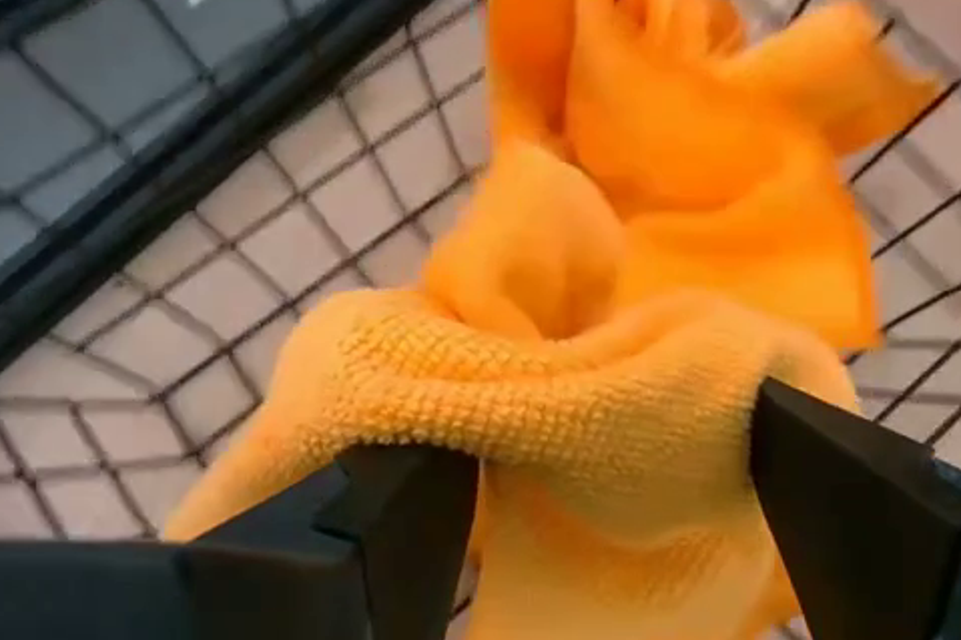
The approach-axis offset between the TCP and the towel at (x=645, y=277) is 11 cm.
